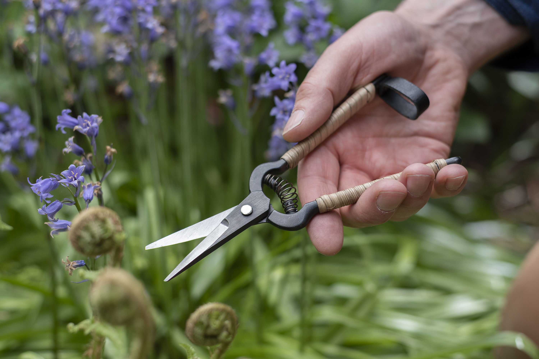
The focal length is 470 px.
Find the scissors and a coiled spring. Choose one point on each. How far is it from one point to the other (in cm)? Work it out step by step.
Scissors: pixel (286, 190), depth ~ 26.4 cm
Coiled spring: pixel (283, 192), depth ~ 26.2 cm
Offset in the image plane ~ 0.2 cm
Depth offset = 26.4 - 26.2 = 0.2 cm
Total distance = sqrt(offset in the image plane**2 + depth offset**2) = sqrt(0.2**2 + 0.2**2) = 0.3 cm
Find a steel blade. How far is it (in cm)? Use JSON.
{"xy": [192, 231], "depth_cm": 24.9}
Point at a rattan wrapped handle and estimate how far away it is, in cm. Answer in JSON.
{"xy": [361, 188], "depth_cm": 25.6}
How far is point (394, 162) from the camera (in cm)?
31.6
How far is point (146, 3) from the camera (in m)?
0.297
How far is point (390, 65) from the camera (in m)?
0.326
